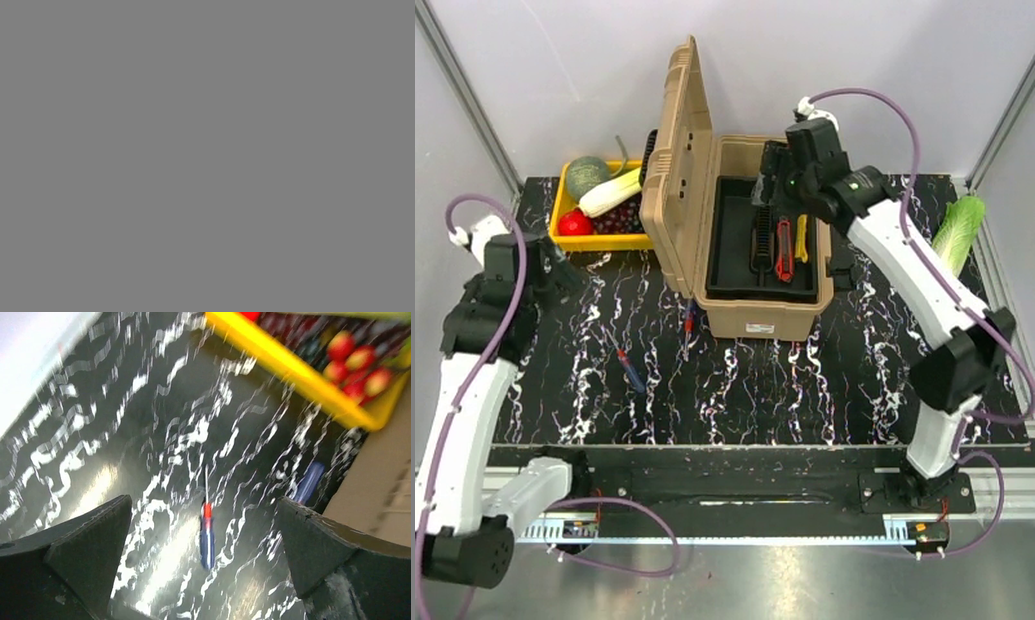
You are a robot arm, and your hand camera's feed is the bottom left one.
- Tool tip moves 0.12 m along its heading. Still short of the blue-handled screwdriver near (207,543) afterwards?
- No
